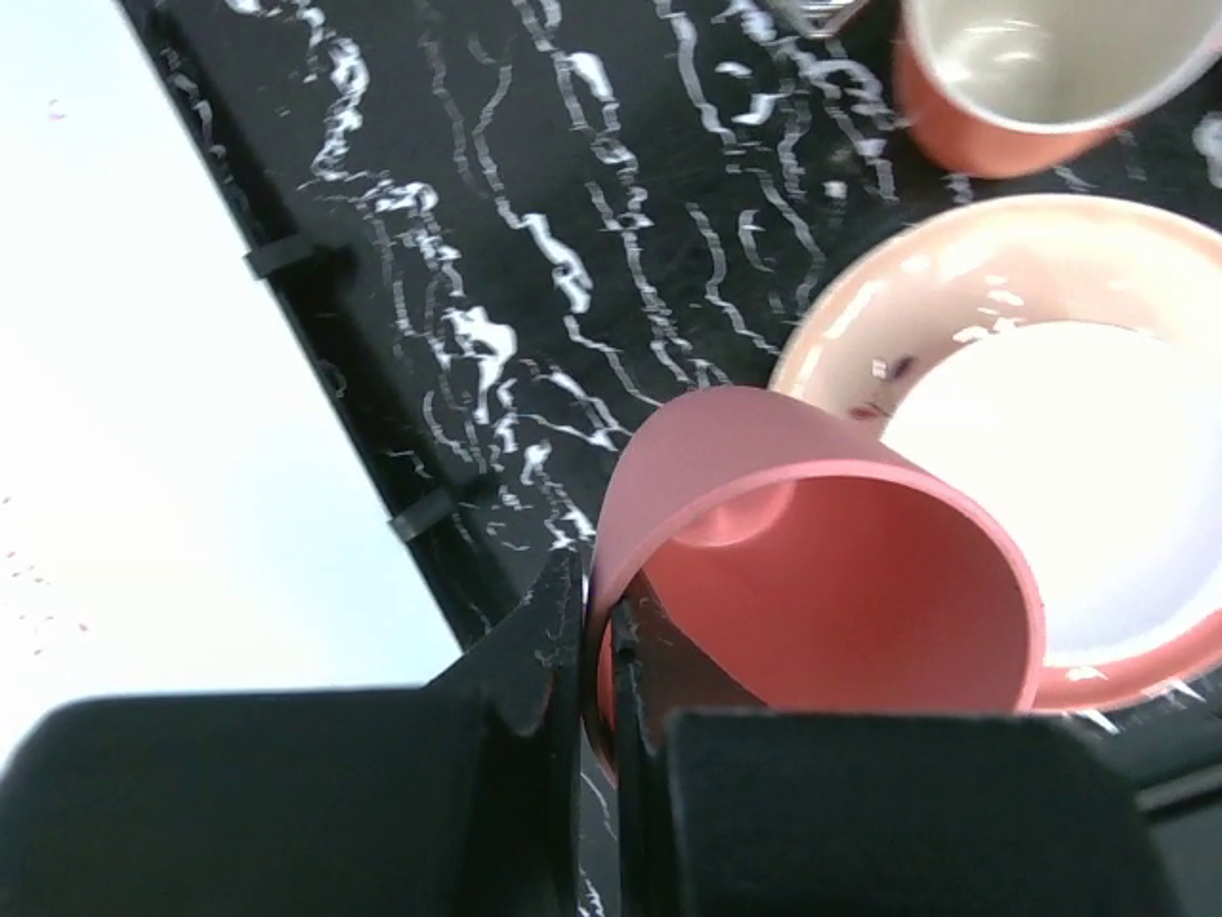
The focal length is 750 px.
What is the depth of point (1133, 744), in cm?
3.3
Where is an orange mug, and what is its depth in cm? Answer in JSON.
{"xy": [1012, 86], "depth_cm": 29.0}
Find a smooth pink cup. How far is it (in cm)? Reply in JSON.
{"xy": [837, 577], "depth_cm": 18.4}
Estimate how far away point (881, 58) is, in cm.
30.2
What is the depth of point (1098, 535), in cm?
26.0
